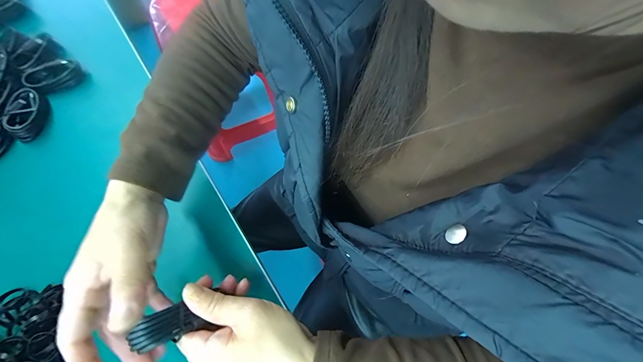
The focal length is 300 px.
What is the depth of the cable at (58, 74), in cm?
43.5
